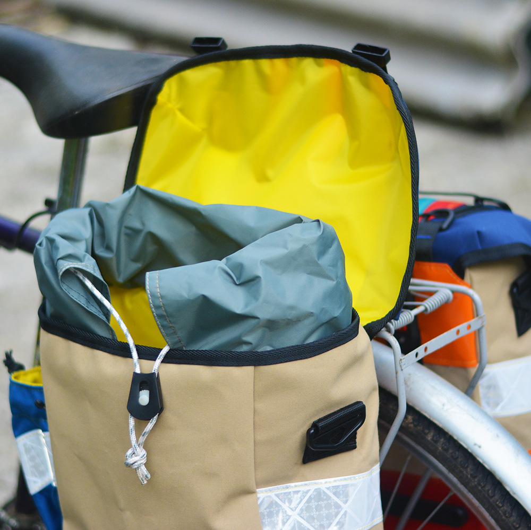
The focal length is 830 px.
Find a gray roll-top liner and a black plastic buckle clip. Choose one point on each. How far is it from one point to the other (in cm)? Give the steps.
Gray roll-top liner: pixel (198, 273), depth ≈ 71.3 cm
Black plastic buckle clip: pixel (334, 432), depth ≈ 73.8 cm
Gap in the image plane ≈ 18.5 cm
Depth gap = 73.8 - 71.3 = 2.5 cm
Straight-line distance = √(gap in the image plane² + depth gap²) = √(18.5² + 2.5²) = 18.7 cm
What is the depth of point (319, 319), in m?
0.727
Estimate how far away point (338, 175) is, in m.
0.886
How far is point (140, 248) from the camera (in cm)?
83.0
